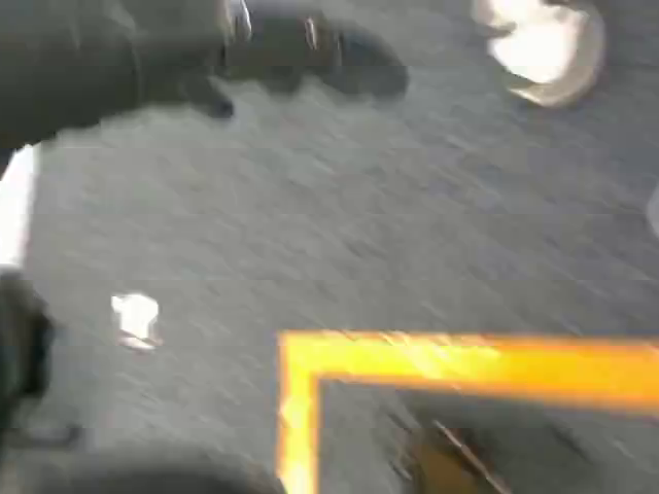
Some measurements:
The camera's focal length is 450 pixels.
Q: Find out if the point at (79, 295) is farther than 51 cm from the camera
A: Yes.
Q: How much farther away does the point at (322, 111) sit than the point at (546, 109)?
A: About 22.4 cm.
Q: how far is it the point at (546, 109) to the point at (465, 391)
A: About 37.3 cm.
